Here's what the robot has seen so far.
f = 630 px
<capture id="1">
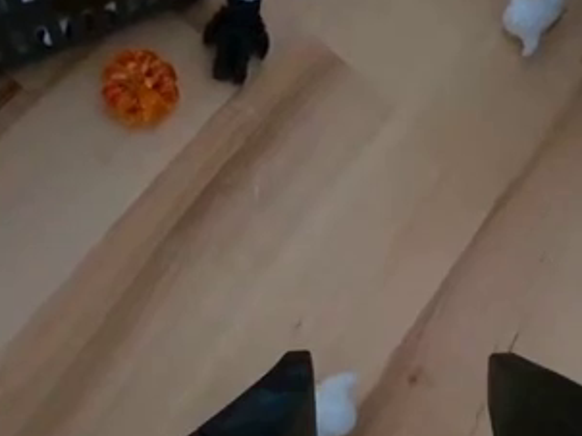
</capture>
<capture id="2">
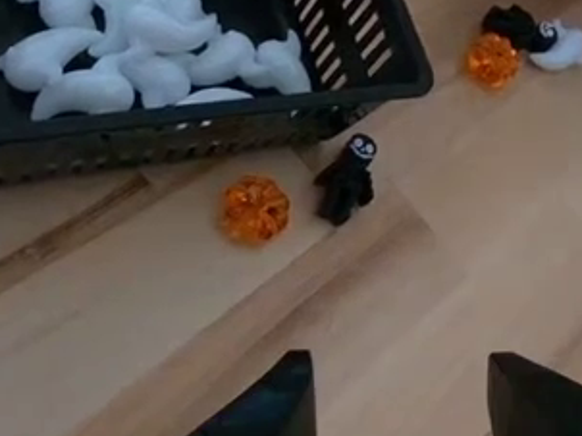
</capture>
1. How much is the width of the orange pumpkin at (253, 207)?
The physical width of the orange pumpkin at (253, 207) comes out to 2.3 cm.
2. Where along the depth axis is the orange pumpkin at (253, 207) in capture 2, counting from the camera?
Judging by eye, the orange pumpkin at (253, 207) in capture 2 is 21.1 cm from the camera.
